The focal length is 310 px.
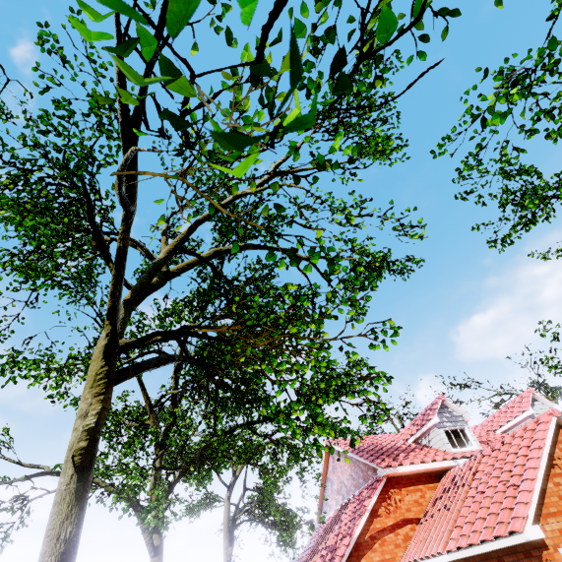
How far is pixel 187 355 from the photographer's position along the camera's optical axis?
24.6 ft

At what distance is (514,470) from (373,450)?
7938 mm

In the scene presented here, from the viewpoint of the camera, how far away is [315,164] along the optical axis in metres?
3.72

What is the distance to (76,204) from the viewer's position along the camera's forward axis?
8.32 m

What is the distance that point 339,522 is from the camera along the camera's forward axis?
48.0 feet

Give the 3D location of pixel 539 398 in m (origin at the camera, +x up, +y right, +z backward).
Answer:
(-6.71, 14.71, -18.05)

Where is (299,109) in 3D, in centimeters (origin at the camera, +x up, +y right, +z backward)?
(45, 5, -86)

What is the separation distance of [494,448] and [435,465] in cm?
325

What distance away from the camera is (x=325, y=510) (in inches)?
768

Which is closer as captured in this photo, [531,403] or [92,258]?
[92,258]

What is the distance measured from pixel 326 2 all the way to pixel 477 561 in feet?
42.6

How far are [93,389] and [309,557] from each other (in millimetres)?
16222

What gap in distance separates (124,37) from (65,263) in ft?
33.3

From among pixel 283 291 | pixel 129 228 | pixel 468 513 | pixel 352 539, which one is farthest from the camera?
pixel 352 539

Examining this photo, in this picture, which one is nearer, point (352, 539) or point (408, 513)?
point (352, 539)

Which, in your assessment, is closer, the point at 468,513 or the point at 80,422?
the point at 80,422

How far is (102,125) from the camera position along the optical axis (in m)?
7.16

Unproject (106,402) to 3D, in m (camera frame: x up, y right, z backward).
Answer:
(-2.17, -3.11, -5.45)

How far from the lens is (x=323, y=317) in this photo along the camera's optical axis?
6.11 metres

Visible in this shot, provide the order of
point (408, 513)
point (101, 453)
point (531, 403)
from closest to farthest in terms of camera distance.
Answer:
point (408, 513) → point (101, 453) → point (531, 403)

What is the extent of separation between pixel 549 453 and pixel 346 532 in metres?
7.68

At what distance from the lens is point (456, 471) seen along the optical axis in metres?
12.9

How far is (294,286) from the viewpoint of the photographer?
249 inches
